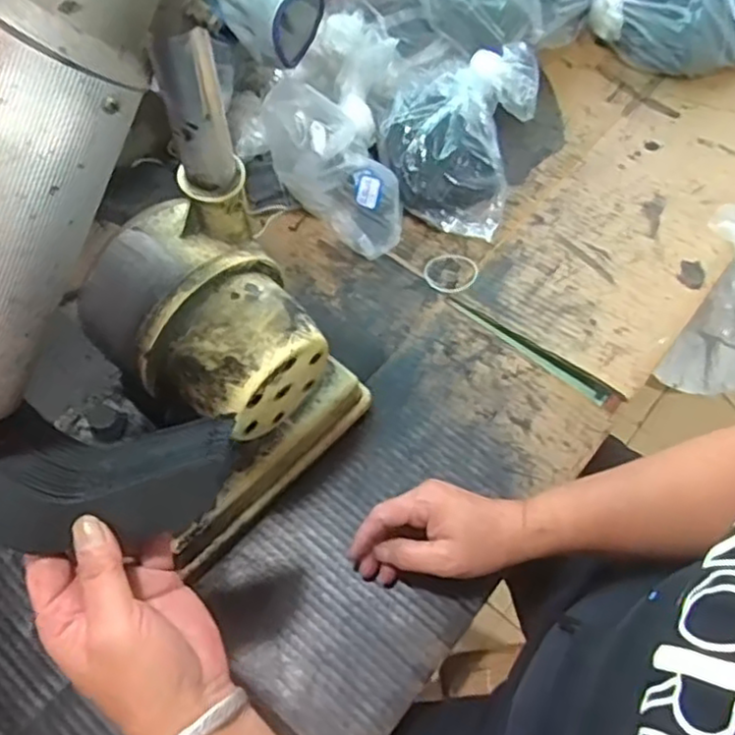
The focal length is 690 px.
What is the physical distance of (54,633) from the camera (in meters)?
0.34

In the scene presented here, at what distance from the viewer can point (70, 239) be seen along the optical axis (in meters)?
0.28

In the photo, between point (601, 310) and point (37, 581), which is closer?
point (37, 581)

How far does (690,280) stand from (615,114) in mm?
259

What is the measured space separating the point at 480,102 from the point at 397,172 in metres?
0.13

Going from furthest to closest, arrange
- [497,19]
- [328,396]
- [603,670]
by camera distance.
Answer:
1. [497,19]
2. [328,396]
3. [603,670]

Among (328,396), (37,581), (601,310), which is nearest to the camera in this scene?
(37,581)

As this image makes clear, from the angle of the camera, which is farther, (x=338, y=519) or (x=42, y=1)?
(x=338, y=519)

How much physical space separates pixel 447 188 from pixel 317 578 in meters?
0.40

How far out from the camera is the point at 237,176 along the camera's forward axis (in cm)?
42.4

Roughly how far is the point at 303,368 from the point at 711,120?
624mm

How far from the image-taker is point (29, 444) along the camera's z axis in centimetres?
33.9

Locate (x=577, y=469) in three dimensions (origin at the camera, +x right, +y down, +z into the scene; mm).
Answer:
(182, 88, 600)

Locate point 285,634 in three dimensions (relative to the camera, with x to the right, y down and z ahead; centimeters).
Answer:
(-6.2, 20.2, 52.4)

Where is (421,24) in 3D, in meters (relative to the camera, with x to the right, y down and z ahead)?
(0.060, -0.384, 0.774)

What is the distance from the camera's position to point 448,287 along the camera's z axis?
68.5 centimetres

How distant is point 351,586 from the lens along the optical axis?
1.797 feet

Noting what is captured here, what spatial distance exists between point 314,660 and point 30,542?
25.8 cm

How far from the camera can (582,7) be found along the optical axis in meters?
0.83

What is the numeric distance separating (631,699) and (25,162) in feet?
1.17

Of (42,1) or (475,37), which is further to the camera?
(475,37)

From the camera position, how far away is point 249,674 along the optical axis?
50.5cm

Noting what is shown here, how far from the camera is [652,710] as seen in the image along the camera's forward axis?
316 mm
